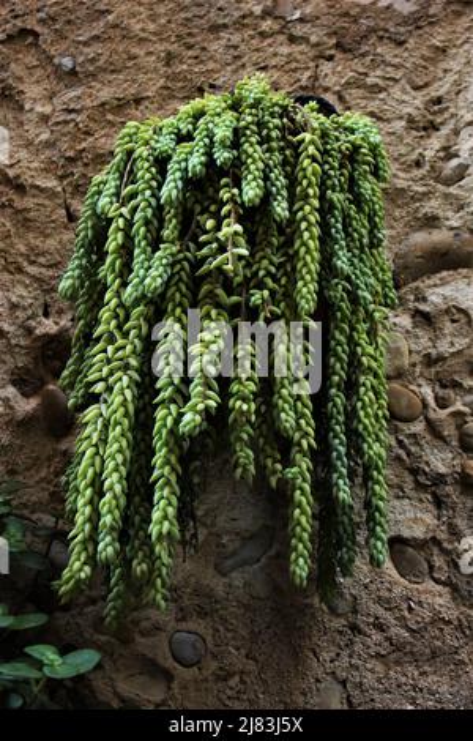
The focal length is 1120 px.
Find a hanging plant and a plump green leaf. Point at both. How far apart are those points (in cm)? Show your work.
Hanging plant: at (229, 260), depth ≈ 98.7 cm
Plump green leaf: at (74, 664), depth ≈ 98.9 cm
Gap in the image plane ≈ 38.3 cm
Depth gap = 98.9 − 98.7 = 0.2 cm
Straight-line distance = √(gap in the image plane² + depth gap²) = √(38.3² + 0.2²) = 38.3 cm
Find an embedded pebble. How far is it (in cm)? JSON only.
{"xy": [55, 410], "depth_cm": 122.4}
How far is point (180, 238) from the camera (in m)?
1.021
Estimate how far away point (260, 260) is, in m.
1.015
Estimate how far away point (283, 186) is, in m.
1.017
